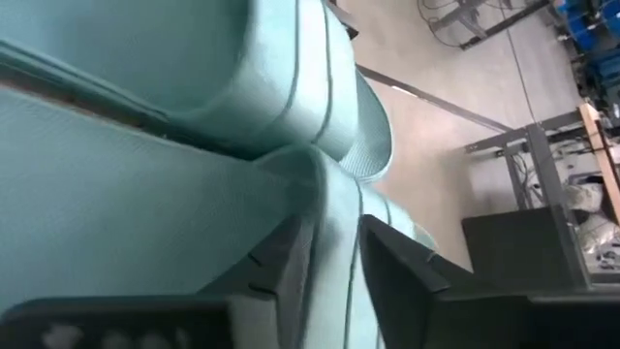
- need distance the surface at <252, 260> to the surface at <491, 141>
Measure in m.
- The surface at <491, 141> lies at a distance from the surface at <252, 260> of about 2.93 m.
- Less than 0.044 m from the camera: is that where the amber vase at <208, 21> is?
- I don't see an amber vase.
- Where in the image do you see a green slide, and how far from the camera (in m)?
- <329, 233>, 0.10 m
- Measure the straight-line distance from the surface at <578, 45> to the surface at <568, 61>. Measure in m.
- The Euclidean distance from the surface at <578, 45> to the surface at <568, 61> measures 0.32 m.
